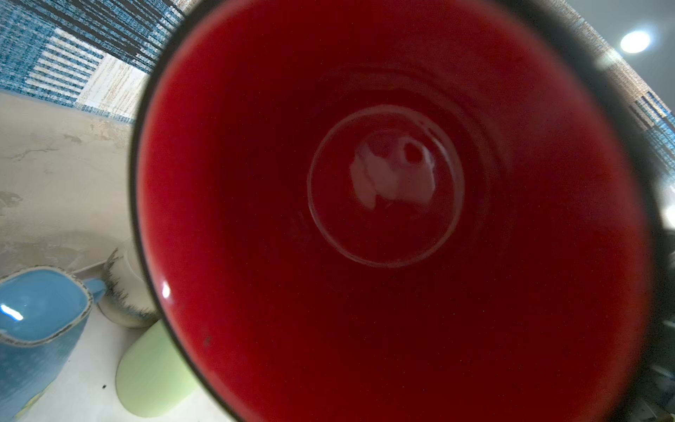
[request] Depth estimate for the spot at (111, 390), please.
A) 23.3 cm B) 12.8 cm
[reply] A
[request] Distance of the spot at (59, 333) from the lens?
A) 15.5 cm B) 7.6 cm
[reply] A
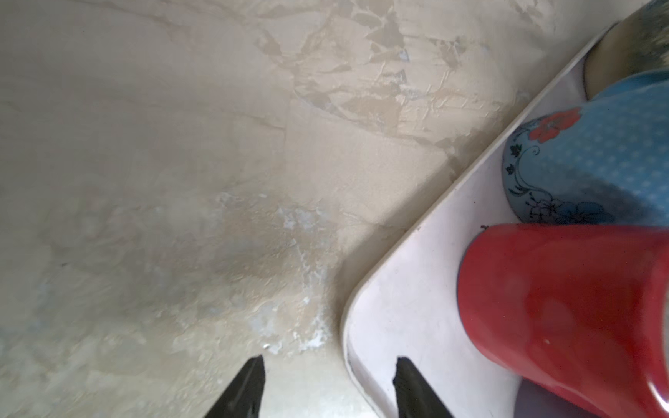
[request] Depth estimate for the spot at (94, 416), please.
A) 11.4 cm B) 22.7 cm
[reply] A
[request] Distance of the spot at (419, 198) from the lens?
A) 17.3 cm B) 32.9 cm C) 118.3 cm D) 62.4 cm
[reply] A
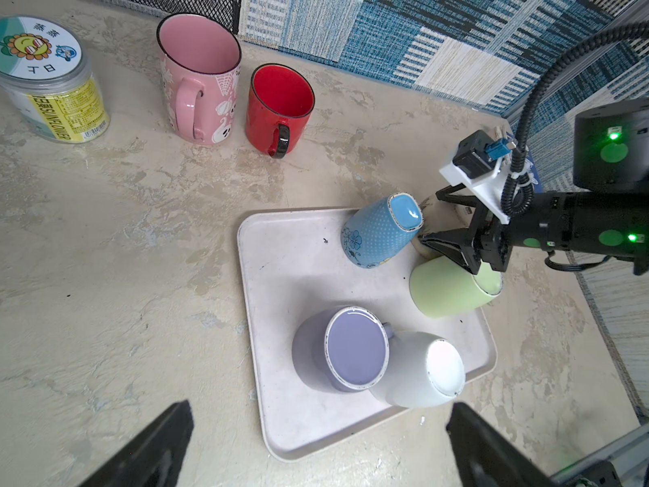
[request] Depth estimate for the spot at (103, 281), please.
A) 17.0 cm B) 48.1 cm C) 28.6 cm D) 81.1 cm
[reply] C
[request] Distance of the spot at (544, 291) from the lens?
A) 123.9 cm B) 57.0 cm C) 84.0 cm
[reply] B
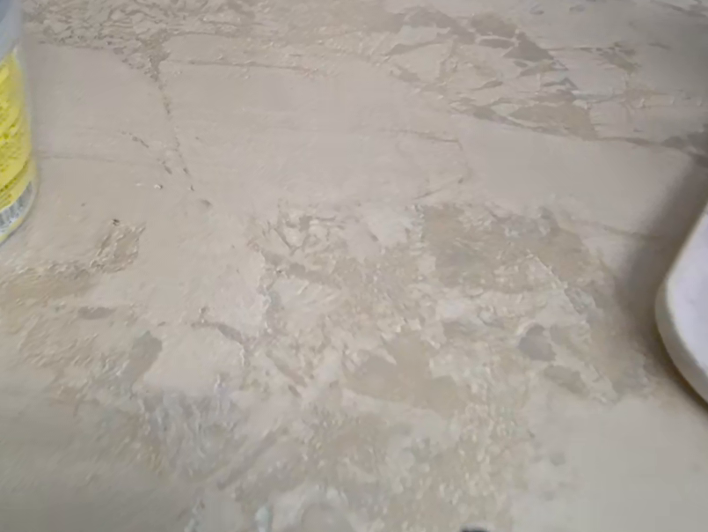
[request] Depth estimate for the spot at (175, 190), please.
A) 14.4 cm B) 23.5 cm C) 38.3 cm
[reply] B
[request] Distance of the spot at (310, 195) from the lens?
A) 5.5 cm B) 15.3 cm C) 9.2 cm D) 25.5 cm
[reply] D
